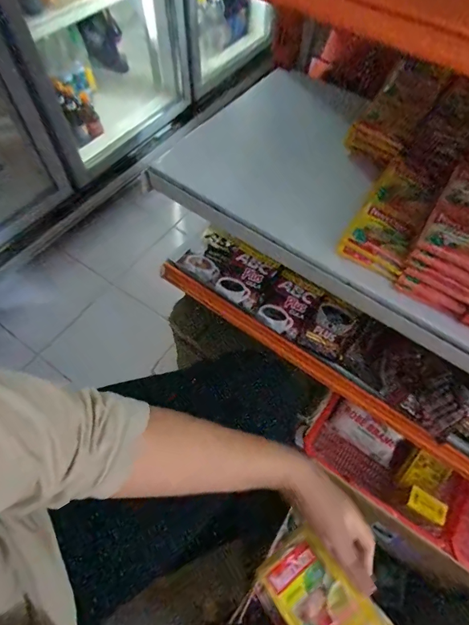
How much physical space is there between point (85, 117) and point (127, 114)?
13.2 cm

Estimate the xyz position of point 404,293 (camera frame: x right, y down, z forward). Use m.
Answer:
(0.192, -0.021, 0.406)

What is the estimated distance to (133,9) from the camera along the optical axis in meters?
1.260

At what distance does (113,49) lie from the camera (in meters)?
1.351

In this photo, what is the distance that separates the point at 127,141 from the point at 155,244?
354 mm

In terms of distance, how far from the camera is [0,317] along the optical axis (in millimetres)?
1002

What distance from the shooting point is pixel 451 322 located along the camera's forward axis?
1.285 ft

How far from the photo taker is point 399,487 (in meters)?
0.718

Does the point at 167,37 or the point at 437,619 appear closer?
the point at 437,619

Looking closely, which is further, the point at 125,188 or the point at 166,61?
the point at 166,61

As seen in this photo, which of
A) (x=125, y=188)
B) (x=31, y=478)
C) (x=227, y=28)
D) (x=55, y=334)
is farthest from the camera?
(x=227, y=28)

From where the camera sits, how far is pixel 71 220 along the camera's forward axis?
110.8 centimetres

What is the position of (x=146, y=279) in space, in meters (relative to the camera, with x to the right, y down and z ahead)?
(-0.277, -0.102, 1.134)

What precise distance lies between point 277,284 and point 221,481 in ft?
1.064

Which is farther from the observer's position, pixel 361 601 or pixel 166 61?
pixel 166 61

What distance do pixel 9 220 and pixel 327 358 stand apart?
869 mm

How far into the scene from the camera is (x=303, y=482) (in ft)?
1.197

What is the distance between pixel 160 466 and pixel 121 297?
0.834 metres

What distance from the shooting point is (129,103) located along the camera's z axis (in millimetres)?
1166

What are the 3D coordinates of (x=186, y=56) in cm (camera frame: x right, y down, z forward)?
(-16.7, -89.7, 128.4)

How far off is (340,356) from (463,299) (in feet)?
0.696

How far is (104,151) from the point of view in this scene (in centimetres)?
117.4

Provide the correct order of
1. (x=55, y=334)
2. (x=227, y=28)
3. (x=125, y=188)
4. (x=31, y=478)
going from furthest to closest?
(x=227, y=28) > (x=125, y=188) > (x=55, y=334) > (x=31, y=478)
